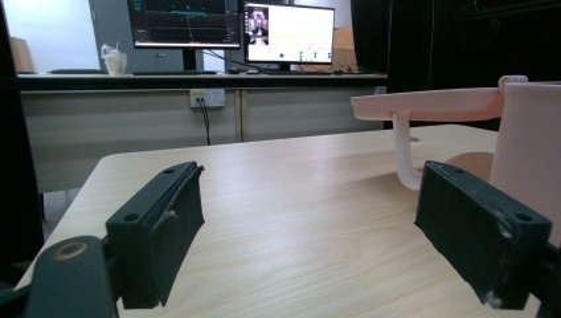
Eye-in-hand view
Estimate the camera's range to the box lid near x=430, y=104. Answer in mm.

282 millimetres

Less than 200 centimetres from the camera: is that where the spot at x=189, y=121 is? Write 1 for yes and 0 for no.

1

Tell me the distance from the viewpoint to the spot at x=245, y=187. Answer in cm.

37.5 centimetres

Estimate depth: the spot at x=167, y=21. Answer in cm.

117.6 centimetres

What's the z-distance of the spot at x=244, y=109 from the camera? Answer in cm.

110.6 centimetres

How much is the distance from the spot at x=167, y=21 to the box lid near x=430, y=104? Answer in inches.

47.2 inches

